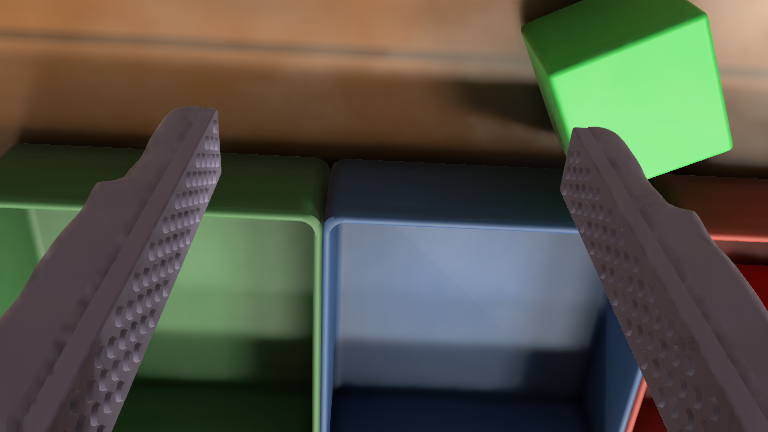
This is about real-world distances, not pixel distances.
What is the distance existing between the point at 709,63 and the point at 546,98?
0.176 ft

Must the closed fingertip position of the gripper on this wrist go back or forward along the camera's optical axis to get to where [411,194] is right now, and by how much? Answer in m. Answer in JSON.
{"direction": "forward", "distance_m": 0.077}

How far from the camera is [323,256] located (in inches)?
9.37

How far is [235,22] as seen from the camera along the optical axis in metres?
0.24

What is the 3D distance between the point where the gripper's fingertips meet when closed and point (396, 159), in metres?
0.10

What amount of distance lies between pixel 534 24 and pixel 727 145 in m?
0.07

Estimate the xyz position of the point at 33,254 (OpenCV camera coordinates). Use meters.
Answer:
(-0.139, 0.015, 0.283)

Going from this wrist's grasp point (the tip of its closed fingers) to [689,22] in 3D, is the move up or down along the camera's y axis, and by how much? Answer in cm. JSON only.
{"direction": "up", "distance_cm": 3.7}

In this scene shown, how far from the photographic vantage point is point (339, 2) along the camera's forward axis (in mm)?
239

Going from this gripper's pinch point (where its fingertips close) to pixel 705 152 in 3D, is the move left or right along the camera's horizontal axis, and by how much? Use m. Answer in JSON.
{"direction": "right", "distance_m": 0.094}

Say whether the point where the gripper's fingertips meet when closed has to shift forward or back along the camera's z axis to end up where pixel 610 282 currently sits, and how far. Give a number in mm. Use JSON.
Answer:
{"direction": "back", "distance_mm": 34}

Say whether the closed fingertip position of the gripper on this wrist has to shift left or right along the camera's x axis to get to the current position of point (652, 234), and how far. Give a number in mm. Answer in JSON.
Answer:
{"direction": "right", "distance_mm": 44}

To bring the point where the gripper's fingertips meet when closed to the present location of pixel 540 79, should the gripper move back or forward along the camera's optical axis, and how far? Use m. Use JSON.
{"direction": "forward", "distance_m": 0.066}

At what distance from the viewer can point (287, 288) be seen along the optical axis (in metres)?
0.30

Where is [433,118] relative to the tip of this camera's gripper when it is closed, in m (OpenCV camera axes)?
(0.016, -0.020, 0.093)

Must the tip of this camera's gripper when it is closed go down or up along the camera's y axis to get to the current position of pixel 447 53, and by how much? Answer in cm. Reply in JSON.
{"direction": "up", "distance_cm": 4.1}

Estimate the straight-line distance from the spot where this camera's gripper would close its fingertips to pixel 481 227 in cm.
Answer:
7.3

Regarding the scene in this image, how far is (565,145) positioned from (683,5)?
0.05 m

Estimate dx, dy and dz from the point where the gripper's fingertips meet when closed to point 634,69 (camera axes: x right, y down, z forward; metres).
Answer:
(0.068, -0.025, 0.032)

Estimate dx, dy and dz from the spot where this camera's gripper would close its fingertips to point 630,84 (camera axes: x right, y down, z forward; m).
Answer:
(0.067, -0.022, 0.034)
